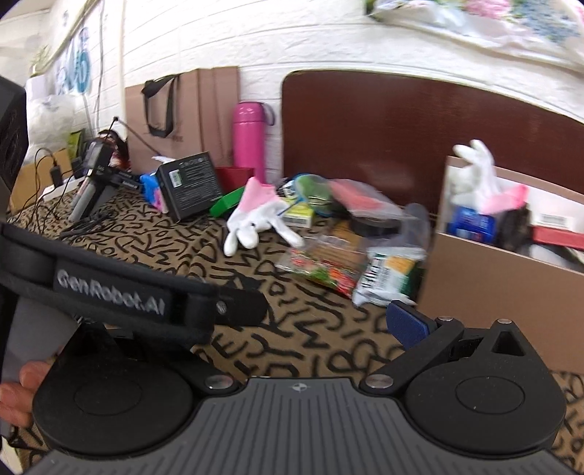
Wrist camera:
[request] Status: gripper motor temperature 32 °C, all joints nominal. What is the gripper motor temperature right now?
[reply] 32 °C
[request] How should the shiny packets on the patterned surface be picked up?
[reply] Grip them gently by an edge so they don't get crushed or torn.
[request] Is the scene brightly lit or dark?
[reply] It's brightly lit, with the white brick wall clearly visible.
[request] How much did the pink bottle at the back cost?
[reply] I can't tell its price from a photo.
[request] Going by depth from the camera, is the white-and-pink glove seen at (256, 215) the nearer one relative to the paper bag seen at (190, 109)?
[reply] Yes.
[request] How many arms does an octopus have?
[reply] An octopus has eight arms.
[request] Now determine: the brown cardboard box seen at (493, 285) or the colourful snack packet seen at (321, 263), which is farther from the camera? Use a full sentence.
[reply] Of the pair the brown cardboard box seen at (493, 285) and the colourful snack packet seen at (321, 263), the one farther out is the colourful snack packet.
